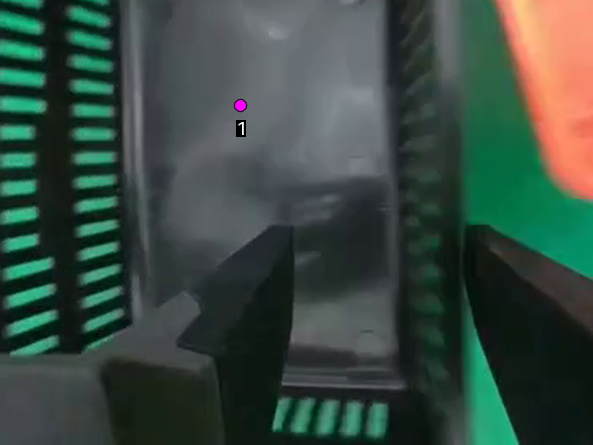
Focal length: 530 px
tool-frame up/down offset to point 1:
up: 15 millimeters
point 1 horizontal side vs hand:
left
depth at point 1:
163 millimeters
